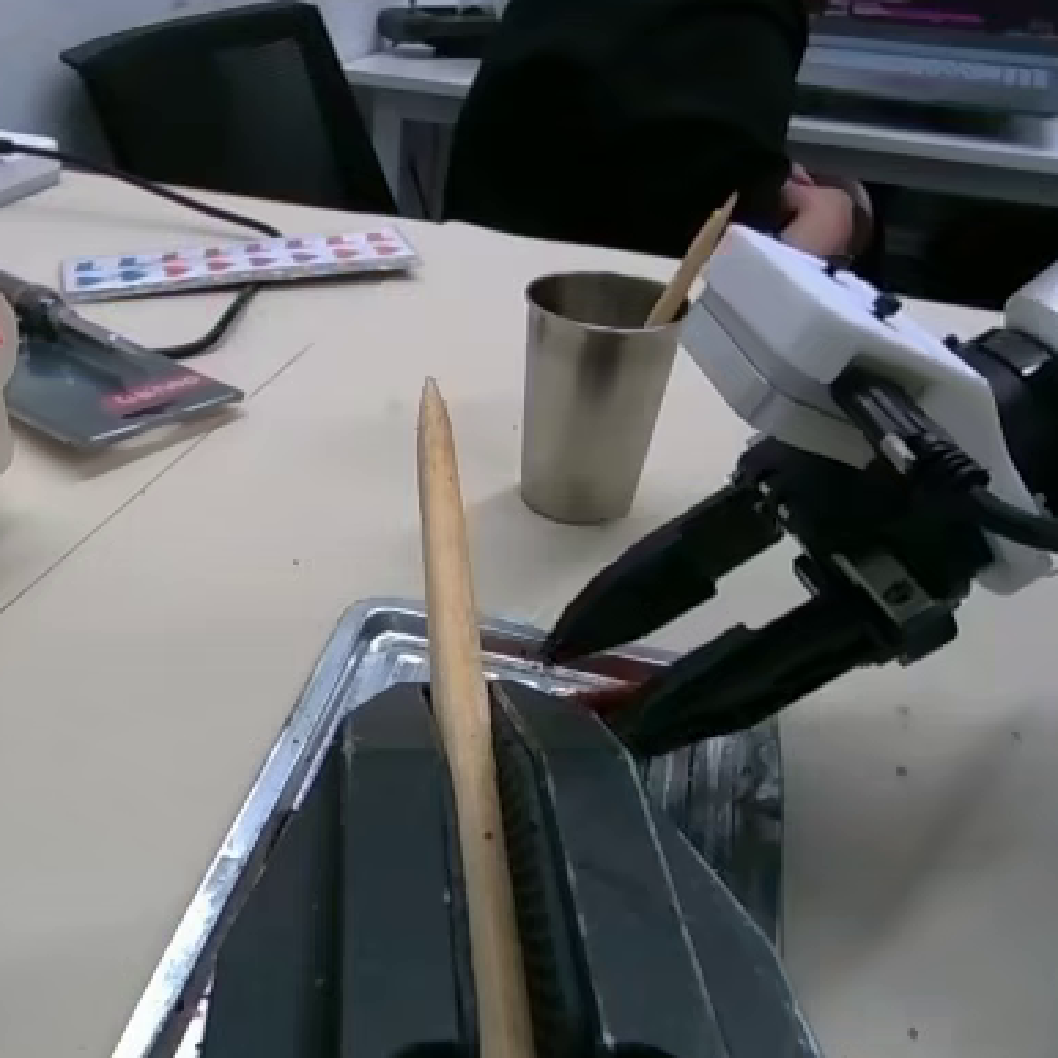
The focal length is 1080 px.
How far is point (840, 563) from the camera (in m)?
0.261
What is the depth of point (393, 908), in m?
0.065
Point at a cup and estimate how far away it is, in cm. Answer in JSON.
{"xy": [596, 368], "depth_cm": 41.7}
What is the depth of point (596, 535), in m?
0.448
